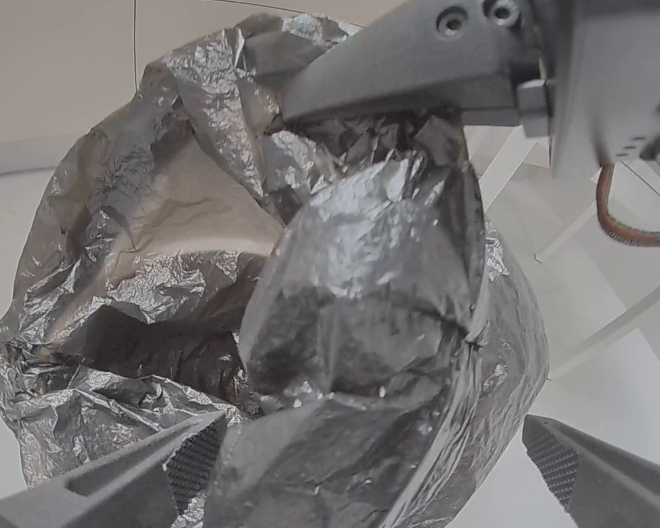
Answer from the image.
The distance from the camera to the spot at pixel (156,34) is 378 millimeters.
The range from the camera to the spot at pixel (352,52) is 72 millimeters.
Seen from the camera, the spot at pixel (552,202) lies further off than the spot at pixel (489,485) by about 622 millimeters.
